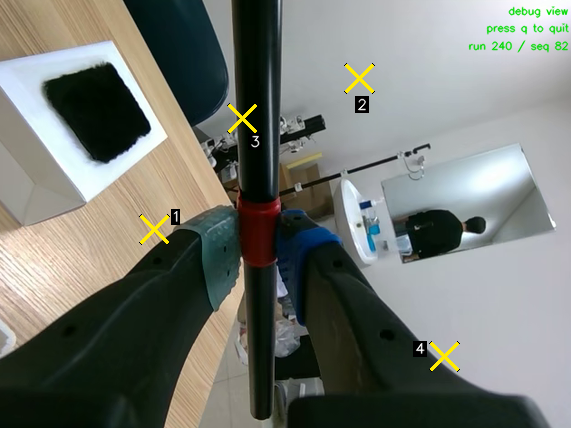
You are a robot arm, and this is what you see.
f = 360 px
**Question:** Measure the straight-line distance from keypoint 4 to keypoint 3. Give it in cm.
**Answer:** Best guess: 257 cm.

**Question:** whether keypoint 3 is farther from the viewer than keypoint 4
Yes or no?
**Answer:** no

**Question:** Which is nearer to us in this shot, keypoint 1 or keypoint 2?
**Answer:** That would be keypoint 1.

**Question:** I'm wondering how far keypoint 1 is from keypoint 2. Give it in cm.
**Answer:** Roughly 166 cm in a straight line.

